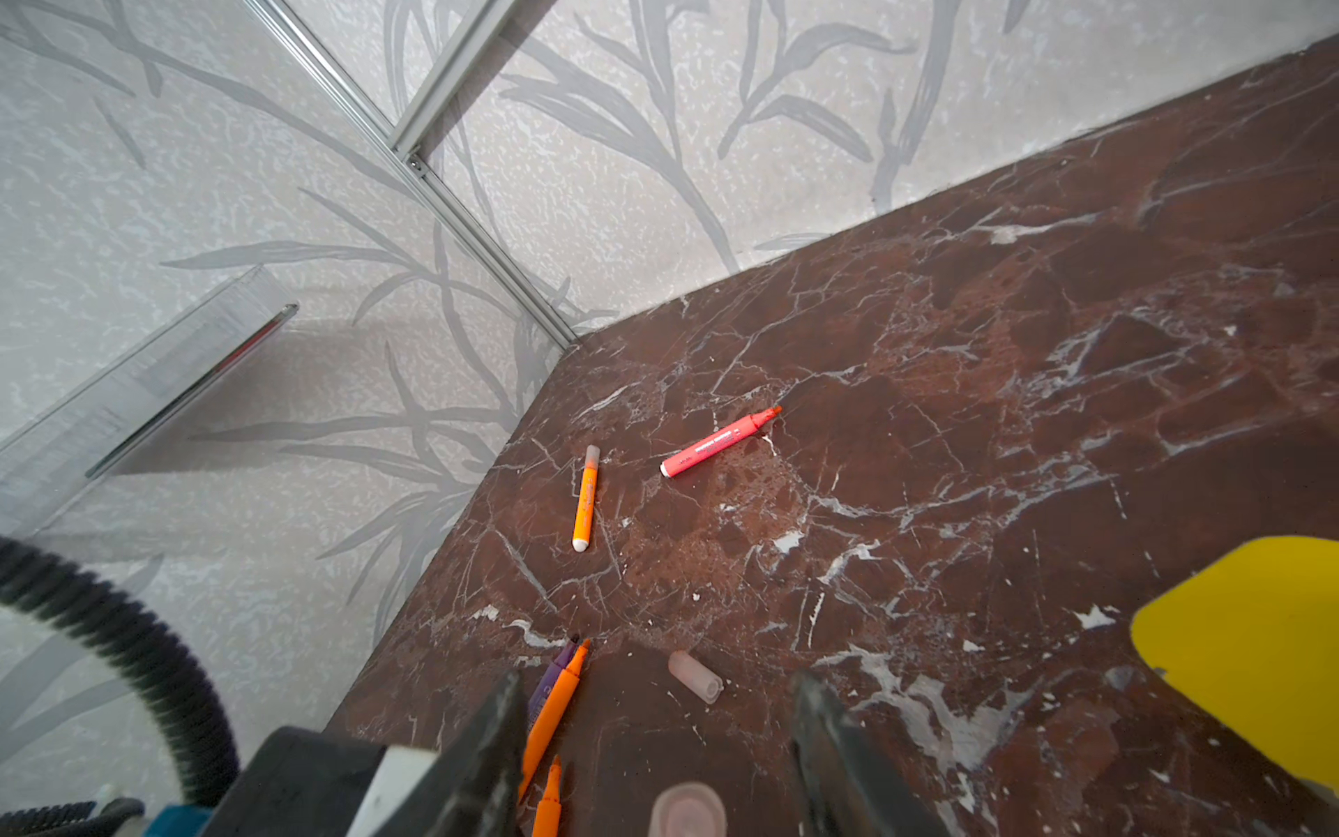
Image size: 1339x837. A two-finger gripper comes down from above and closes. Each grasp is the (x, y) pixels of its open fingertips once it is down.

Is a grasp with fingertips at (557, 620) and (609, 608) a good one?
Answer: No

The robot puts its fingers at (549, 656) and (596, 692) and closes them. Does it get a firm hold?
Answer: Yes

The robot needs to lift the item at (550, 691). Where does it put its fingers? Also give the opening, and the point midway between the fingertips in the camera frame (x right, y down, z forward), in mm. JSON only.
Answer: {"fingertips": [[536, 693], [593, 686]], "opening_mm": 63, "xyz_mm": [-68, 194, 366]}

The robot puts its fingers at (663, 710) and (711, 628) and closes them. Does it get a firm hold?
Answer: Yes

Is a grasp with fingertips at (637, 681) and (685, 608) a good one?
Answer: No

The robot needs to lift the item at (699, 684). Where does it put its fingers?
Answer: [[682, 707], [713, 649]]

